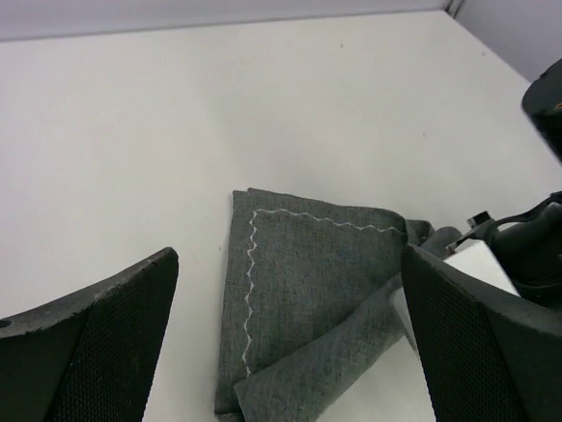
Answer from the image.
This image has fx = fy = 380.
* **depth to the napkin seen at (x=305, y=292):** 31cm
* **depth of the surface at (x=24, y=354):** 7cm
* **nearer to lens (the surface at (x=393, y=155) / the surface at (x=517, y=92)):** The surface at (x=393, y=155)
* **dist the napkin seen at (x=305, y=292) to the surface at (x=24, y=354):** 26cm
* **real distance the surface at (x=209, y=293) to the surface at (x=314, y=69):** 35cm
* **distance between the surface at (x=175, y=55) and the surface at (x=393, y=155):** 30cm
